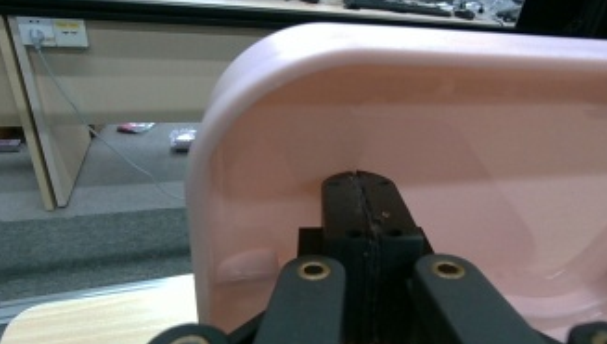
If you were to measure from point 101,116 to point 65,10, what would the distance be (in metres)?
0.641

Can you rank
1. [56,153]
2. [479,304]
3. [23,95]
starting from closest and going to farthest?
[479,304] → [23,95] → [56,153]

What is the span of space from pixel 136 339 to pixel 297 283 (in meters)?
0.331

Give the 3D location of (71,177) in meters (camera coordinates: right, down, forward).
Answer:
(-0.904, 0.023, 1.609)

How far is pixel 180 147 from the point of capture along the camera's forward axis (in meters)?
1.967

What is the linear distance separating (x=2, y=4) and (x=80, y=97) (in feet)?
1.969

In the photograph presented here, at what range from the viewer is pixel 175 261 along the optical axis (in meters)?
1.303

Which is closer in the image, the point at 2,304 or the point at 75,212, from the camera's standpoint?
the point at 2,304

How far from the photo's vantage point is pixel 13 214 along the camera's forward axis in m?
1.443

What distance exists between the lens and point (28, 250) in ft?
4.241

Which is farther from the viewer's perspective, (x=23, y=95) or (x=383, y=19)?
(x=23, y=95)

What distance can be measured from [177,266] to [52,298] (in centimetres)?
33.4

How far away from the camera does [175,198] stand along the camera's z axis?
1617mm

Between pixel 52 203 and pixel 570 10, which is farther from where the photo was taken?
pixel 52 203

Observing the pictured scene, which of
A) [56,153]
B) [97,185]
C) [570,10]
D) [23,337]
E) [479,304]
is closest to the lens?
[479,304]

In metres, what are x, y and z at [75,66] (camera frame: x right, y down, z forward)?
(-0.707, -0.328, 1.281)

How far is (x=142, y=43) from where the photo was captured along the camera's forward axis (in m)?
1.296

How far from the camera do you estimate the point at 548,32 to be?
1.176m

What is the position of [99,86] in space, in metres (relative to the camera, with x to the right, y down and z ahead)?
(-0.659, -0.276, 1.333)

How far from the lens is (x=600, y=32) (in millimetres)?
1072

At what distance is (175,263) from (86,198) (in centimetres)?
53.7

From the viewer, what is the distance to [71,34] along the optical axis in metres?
1.224

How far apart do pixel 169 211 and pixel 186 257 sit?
0.279 m
